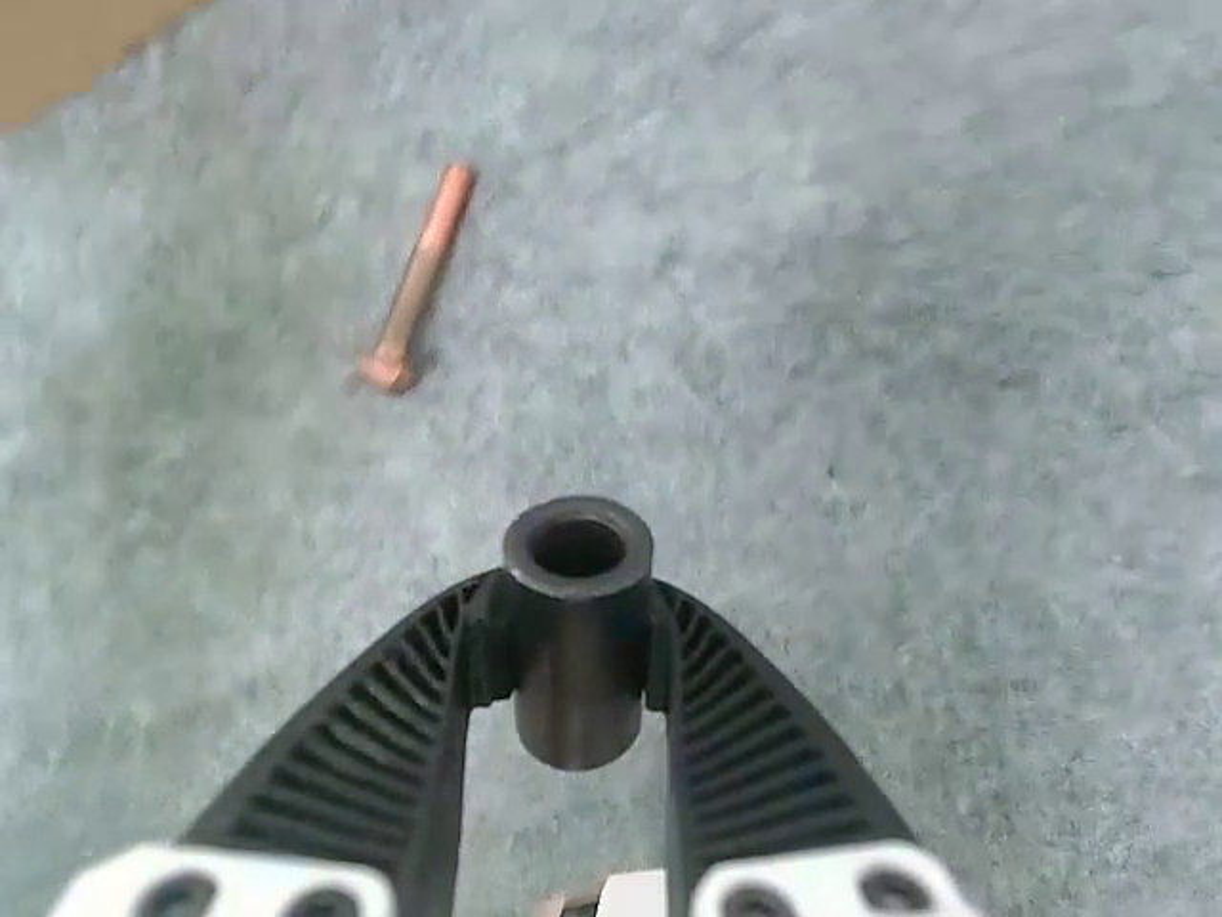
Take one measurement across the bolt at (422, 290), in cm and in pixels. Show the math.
Real size: about 7.5 cm
Edge pixels: (379, 388), (475, 173)
Apparent size = sqrt((475 - 379)^2 + (388 - 173)^2) = 235 px
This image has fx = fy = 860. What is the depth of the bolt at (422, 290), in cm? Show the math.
Depth = focal length * real size / apparent size = 860 * 7.5 / 235 = 27.4 cm
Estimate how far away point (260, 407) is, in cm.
27.5
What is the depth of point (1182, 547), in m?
0.251
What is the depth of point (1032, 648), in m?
0.252
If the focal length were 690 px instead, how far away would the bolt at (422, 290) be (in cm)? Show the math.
Depth = focal length * real size / apparent size = 690 * 7.5 / 235 = 22.0 cm
